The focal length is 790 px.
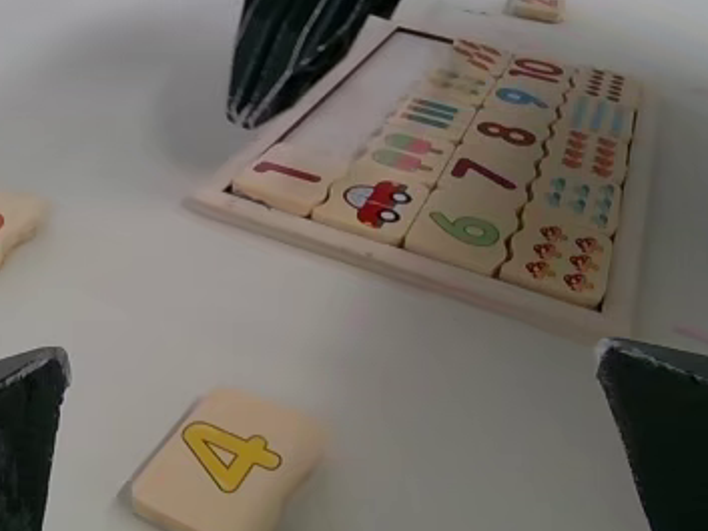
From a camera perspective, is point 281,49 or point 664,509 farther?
point 281,49

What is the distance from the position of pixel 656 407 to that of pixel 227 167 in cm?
17.9

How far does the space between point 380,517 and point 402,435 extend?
0.02 metres

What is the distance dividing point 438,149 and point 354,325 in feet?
0.33

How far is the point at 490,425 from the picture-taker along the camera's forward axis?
0.587 feet

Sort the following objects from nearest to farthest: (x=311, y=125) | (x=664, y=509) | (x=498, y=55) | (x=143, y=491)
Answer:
(x=664, y=509), (x=143, y=491), (x=311, y=125), (x=498, y=55)

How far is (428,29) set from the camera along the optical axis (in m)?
0.40

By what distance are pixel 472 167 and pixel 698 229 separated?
3.00 inches

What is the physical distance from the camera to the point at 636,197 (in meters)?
0.28

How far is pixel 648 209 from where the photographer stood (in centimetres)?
27.4

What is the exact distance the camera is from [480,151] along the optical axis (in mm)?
282

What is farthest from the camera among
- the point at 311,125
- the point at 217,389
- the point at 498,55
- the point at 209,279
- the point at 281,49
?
the point at 498,55

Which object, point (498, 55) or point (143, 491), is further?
point (498, 55)

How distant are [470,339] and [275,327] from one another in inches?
1.94

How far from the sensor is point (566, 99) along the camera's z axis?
13.18 inches

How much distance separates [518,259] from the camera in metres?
0.23

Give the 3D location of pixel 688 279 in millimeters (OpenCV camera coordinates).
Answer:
(98, 4, 244)

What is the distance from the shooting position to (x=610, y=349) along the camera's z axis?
104 millimetres

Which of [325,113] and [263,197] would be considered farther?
[325,113]

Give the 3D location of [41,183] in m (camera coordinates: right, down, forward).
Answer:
(-0.093, -0.025, 0.226)

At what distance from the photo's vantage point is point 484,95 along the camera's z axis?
32.4cm

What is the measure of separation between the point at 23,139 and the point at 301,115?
99 millimetres

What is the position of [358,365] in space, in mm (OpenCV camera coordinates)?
(1, 24, 187)
